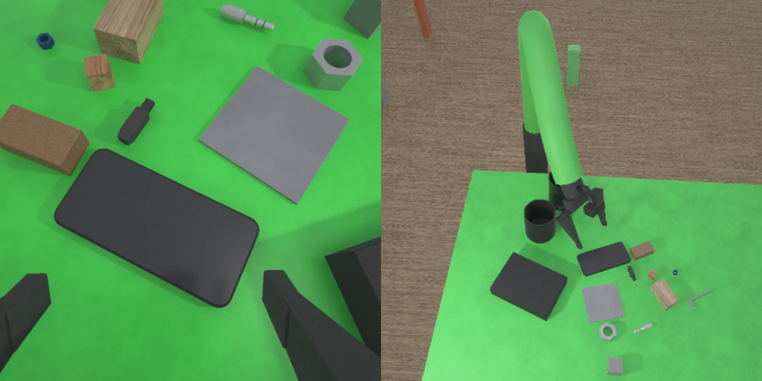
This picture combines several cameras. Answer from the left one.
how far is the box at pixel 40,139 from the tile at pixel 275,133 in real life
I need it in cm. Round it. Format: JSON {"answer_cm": 19}
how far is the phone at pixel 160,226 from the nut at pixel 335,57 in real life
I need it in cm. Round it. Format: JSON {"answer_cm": 22}
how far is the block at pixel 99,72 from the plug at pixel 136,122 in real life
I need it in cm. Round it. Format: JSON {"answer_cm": 5}
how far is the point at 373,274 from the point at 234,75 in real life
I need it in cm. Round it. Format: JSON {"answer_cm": 19}
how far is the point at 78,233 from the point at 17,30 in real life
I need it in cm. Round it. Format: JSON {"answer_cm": 21}
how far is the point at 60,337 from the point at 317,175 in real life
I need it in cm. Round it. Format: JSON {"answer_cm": 23}
